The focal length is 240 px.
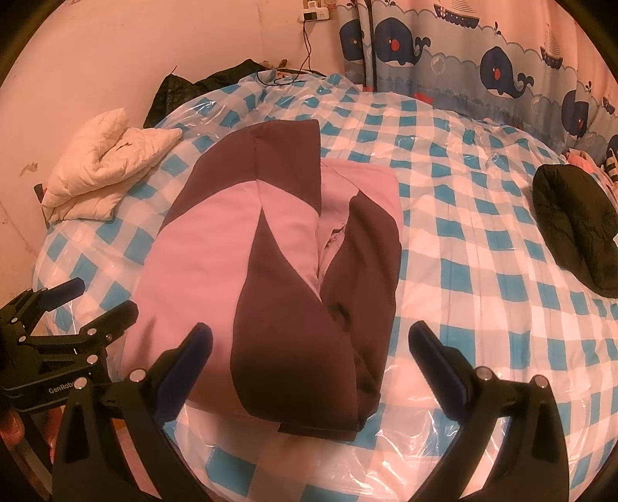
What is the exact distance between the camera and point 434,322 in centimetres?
27.2

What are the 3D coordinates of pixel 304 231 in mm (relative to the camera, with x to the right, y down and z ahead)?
(-6, -21, 216)

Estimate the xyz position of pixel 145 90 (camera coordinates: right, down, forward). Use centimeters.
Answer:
(-54.3, -53.3, 48.3)

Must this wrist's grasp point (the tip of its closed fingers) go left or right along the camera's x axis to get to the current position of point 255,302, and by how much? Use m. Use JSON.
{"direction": "left", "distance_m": 0.042}

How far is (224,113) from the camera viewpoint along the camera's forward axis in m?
0.548

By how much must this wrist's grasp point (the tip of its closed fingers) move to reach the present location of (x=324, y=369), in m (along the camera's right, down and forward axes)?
(0.007, 0.036, 0.008)

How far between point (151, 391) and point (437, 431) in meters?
0.275

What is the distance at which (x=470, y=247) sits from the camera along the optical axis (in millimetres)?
348

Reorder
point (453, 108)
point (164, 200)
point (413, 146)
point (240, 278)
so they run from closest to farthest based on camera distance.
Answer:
point (240, 278)
point (164, 200)
point (413, 146)
point (453, 108)

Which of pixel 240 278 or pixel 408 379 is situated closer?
pixel 240 278

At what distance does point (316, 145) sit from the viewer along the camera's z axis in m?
0.243

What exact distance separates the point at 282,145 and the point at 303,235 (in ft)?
0.343

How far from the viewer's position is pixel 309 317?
0.165 m

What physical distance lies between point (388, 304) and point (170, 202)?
45.8cm

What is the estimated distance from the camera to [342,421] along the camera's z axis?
118mm

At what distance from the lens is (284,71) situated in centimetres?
83.0

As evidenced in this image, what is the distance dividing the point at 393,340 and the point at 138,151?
58.9 centimetres

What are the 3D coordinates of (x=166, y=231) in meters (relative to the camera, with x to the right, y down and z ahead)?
(-0.170, -0.026, 0.239)

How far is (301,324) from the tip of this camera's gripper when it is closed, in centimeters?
3.3

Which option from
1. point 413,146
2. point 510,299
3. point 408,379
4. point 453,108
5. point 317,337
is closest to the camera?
point 317,337

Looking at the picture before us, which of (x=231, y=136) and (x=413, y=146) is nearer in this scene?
(x=231, y=136)

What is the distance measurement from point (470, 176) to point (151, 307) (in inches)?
26.93

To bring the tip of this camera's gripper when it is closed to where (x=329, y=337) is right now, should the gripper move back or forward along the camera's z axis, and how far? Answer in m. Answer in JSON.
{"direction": "forward", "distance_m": 0.022}

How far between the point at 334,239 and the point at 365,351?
118 millimetres

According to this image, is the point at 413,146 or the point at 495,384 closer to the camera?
the point at 495,384

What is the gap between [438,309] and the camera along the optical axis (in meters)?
0.282

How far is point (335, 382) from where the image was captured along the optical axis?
13.2 centimetres
